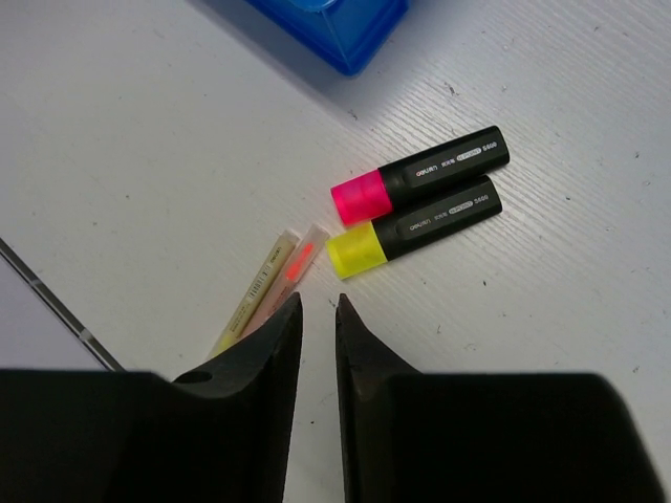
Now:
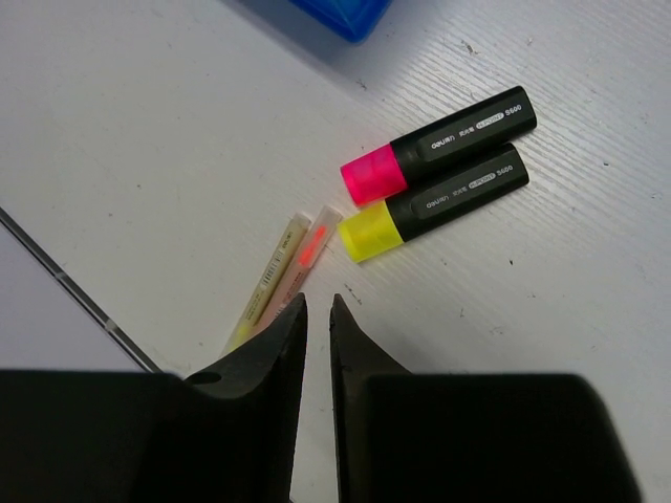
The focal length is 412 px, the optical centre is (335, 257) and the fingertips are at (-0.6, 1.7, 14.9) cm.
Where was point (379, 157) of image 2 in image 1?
[367, 181]
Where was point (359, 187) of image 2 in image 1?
[347, 207]
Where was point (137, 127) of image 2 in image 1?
[131, 139]
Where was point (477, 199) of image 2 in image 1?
[455, 223]
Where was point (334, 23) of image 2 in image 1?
[332, 58]
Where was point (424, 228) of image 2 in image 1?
[406, 249]
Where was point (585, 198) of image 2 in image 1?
[550, 228]
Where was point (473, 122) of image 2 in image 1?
[454, 154]
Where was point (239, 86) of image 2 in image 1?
[236, 107]
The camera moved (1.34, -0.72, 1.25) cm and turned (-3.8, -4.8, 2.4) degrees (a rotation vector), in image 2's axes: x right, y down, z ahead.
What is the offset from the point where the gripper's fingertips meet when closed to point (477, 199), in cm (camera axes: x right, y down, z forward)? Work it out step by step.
In image 1: (455, 223)
Lens distortion: small, but the point shifts too little to triangulate reliably
Estimated depth ≈ 21.7 cm
Right of the camera = (x − centre x) × depth / focal length = (477 − 335) × 21.7 / 412 = 7.5 cm
Down from the camera = (y − centre y) × depth / focal length = (199 − 257) × 21.7 / 412 = -3.1 cm
Offset = (right, down, depth) − fingertips = (7.5, -3.1, 21.7) − (-0.6, 1.7, 14.9) = (8.1, -4.8, 6.8) cm
If I closed now, would that point be between the fingertips? no
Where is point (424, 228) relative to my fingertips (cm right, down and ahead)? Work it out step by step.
In image 1: (406, 249)
Lens distortion: small
With the camera's turn undone = (406, 249) rotated by (3.8, 4.8, -2.4) degrees = (442, 217)
Disparity in x = 442 − 424 = 18 px
Pixels from centre = 442 − 335 = 107 px
Depth = (focal length × move right − pixels from centre × move ahead) / disparity = (412 × 1.34 − 107 × 1.25) / 18 = (552.08 − 133.75) / 18 = 418.33 / 18 = 23.2 cm
Right of the camera = (x − centre x) × depth / focal length = (424 − 335) × 23.2 / 412 = 5.0 cm
Down from the camera = (y − centre y) × depth / focal length = (228 − 257) × 23.2 / 412 = -1.6 cm
Offset = (right, down, depth) − fingertips = (5.0, -1.6, 23.2) − (-0.6, 1.7, 14.9) = (5.6, -3.3, 8.3) cm
If I closed now, would that point be between the fingertips? no
